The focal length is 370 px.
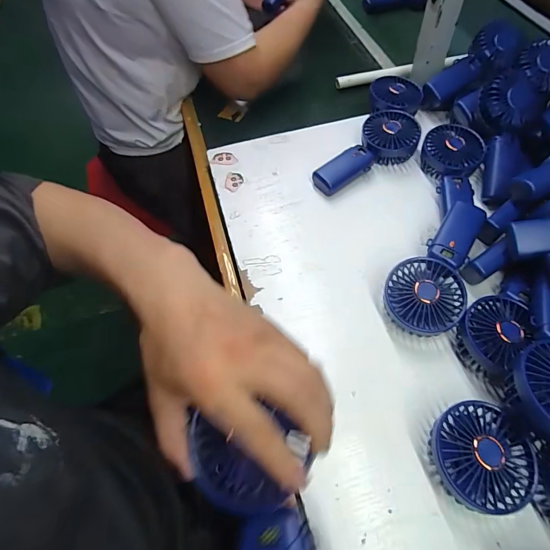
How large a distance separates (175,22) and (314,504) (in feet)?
2.15

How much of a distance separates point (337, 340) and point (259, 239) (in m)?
0.17

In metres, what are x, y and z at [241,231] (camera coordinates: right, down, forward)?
(-0.042, -0.060, 0.510)

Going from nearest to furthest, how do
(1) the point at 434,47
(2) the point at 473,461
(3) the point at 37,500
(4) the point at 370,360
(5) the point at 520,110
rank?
1. (3) the point at 37,500
2. (2) the point at 473,461
3. (4) the point at 370,360
4. (5) the point at 520,110
5. (1) the point at 434,47

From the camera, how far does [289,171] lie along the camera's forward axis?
22.02 inches

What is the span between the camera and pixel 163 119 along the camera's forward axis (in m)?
0.70

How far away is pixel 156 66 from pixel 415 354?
2.027 feet

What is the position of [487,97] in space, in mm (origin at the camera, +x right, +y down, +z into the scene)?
(299, -249, 482)

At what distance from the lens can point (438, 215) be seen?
0.51 metres

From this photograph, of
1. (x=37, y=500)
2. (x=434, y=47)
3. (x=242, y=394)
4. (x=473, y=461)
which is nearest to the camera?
(x=242, y=394)

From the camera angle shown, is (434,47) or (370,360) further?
(434,47)

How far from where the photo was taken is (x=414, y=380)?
39.7 centimetres

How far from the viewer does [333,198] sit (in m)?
0.53

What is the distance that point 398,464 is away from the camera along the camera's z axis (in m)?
0.36

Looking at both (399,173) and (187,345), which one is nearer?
(187,345)

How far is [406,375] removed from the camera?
0.40 metres

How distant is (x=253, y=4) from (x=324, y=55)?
203 millimetres

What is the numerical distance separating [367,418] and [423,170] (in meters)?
0.37

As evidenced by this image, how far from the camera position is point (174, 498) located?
0.41 meters

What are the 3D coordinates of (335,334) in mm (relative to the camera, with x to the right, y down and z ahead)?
(72, 67, 430)

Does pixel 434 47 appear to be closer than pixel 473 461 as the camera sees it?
No

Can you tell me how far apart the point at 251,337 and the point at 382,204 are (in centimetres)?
33.7

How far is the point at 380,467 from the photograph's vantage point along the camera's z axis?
36.1cm
